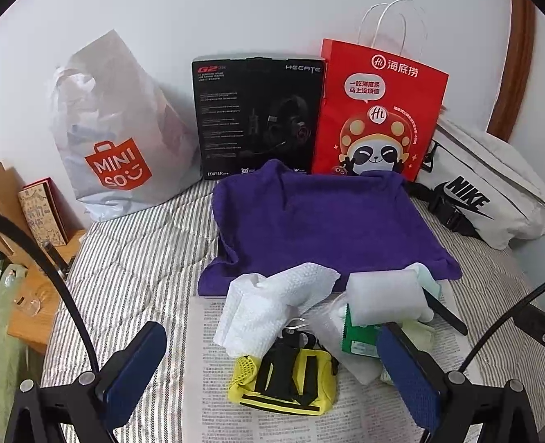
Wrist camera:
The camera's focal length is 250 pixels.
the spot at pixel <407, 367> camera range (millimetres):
74
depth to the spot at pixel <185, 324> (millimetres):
273
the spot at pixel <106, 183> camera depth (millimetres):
340
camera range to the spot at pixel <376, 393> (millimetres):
210
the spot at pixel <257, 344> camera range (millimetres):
228
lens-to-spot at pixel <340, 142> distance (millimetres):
429
